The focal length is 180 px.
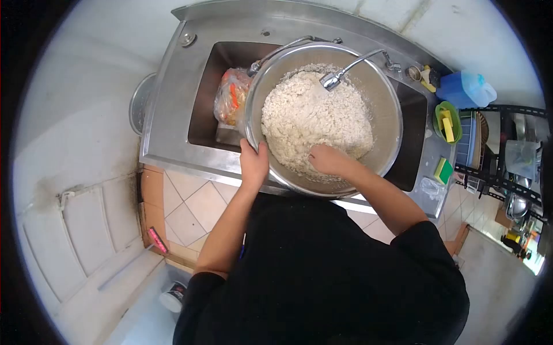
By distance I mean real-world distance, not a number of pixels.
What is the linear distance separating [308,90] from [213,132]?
56.7cm

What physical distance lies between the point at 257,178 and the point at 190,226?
1.606m

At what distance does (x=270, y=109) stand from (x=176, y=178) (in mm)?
1477

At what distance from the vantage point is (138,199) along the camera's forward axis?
1.578 m

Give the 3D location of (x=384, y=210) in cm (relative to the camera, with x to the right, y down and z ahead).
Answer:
(23.9, 7.4, 37.5)

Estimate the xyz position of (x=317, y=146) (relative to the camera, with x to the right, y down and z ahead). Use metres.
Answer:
(0.089, -0.090, 0.476)

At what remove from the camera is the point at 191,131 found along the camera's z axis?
63.8 centimetres

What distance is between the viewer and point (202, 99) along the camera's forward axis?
63.7cm

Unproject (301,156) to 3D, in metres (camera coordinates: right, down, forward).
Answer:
(0.053, -0.077, 0.592)

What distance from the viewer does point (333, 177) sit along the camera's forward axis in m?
0.572

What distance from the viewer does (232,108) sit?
0.771 meters

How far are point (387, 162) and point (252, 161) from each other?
1.292ft

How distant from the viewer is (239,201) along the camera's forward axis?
0.405 meters

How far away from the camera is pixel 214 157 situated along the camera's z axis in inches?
25.01

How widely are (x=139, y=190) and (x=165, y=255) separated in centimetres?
86.2

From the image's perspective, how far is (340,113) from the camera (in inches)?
19.90

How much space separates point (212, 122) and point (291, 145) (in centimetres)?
48.3

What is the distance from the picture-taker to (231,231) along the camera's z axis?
36.8 centimetres
